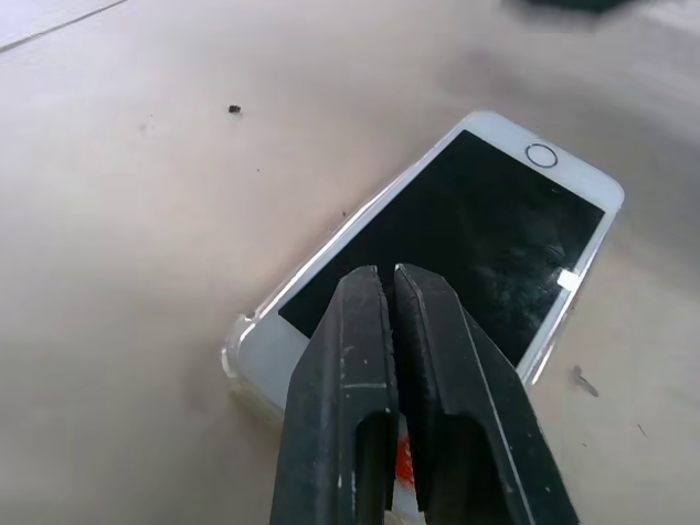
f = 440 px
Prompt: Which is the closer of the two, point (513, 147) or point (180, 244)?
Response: point (180, 244)

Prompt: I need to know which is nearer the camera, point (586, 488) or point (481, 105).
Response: point (586, 488)

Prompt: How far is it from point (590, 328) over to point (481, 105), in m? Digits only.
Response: 0.092

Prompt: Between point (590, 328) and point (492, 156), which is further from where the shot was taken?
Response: point (492, 156)

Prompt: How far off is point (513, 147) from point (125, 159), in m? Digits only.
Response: 0.123

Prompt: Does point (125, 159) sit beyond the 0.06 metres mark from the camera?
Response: yes

